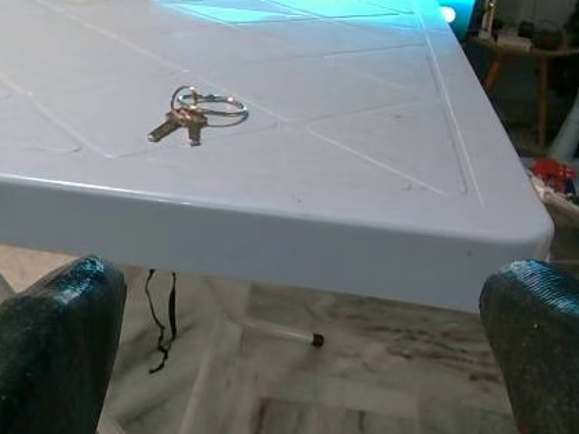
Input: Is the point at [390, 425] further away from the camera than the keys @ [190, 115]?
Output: Yes.
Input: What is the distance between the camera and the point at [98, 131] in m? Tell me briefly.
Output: It's 0.296m away.
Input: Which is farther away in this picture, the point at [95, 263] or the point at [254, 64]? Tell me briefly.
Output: Looks like the point at [254, 64].
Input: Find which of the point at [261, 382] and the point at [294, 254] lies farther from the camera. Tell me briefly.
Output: The farther one is the point at [261, 382].
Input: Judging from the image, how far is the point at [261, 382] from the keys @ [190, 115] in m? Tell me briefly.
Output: Around 0.830m, point to point.
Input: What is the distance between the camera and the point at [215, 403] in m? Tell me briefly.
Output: It's about 1.013m away.
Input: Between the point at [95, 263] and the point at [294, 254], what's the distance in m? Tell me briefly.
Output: 0.165m or so.
